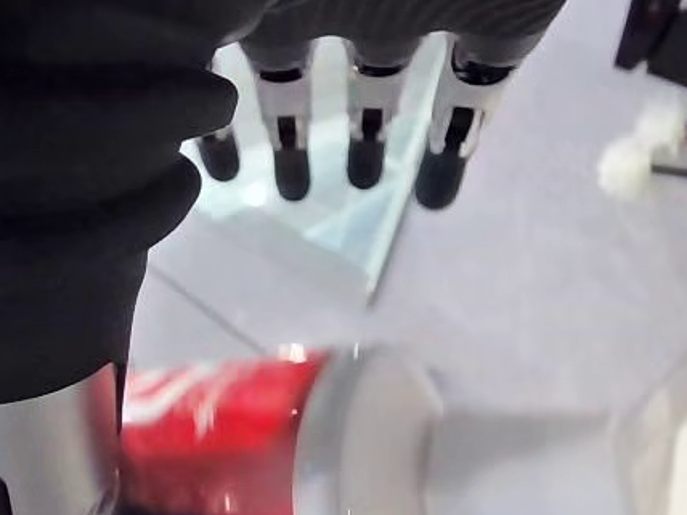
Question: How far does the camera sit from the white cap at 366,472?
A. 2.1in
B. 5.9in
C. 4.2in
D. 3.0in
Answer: B

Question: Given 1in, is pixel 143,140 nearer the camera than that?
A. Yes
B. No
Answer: B

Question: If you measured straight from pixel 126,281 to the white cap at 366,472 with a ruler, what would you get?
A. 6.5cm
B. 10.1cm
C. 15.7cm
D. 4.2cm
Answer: B

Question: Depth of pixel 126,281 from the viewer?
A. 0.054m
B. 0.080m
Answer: B

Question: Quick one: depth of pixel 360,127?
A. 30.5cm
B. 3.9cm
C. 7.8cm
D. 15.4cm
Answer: D

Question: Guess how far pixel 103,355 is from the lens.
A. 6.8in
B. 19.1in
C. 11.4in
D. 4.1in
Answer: D

